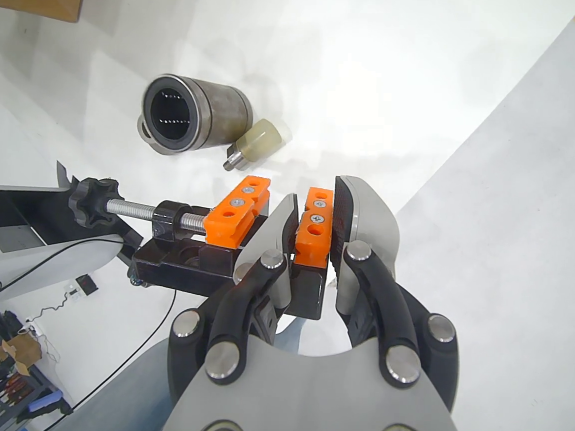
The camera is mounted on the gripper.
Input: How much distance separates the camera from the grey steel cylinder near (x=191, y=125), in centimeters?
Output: 15.9cm
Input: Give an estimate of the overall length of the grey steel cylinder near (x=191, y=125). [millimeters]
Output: 78mm
